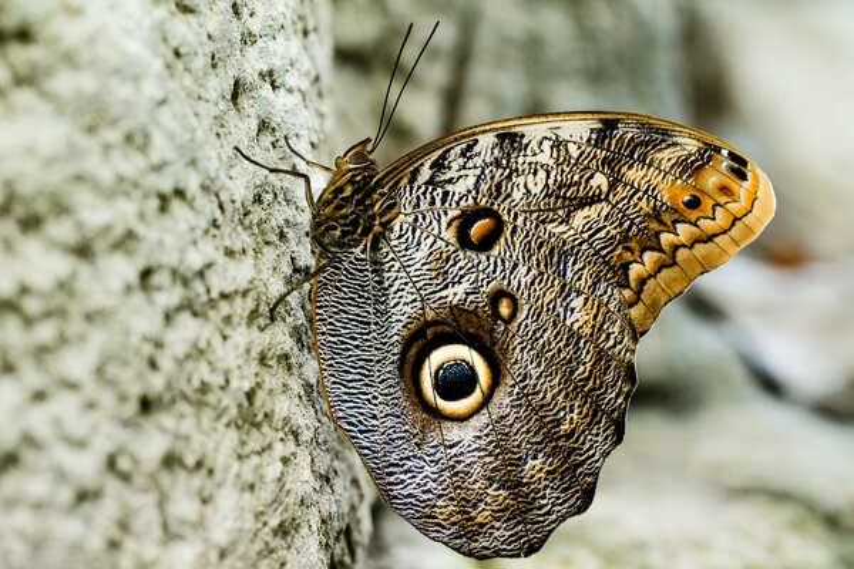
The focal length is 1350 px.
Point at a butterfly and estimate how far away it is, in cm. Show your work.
Pixel: (513, 307)
Edges: (372, 474), (662, 120)
Size in pixels = √((662 - 372)² + (474 - 120)²) = 458 px
Actual size ≈ 8.0 cm
Distance = focal length × actual size / size in pixels = 1350 × 8.0 / 458 = 23.6 cm
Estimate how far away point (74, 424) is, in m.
0.180
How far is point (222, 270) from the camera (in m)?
0.205
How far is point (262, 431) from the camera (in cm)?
21.1
